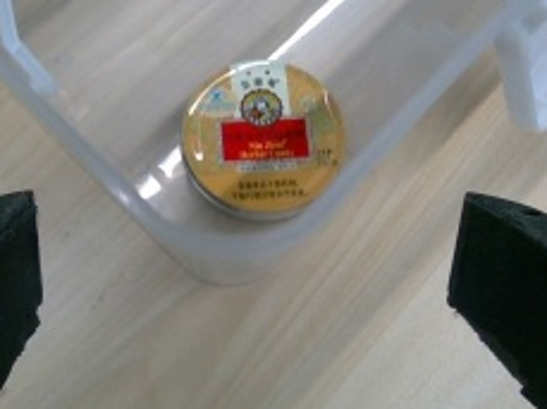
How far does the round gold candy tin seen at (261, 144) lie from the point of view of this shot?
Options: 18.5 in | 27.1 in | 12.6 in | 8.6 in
8.6 in
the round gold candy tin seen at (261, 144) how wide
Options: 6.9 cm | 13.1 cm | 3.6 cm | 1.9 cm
6.9 cm
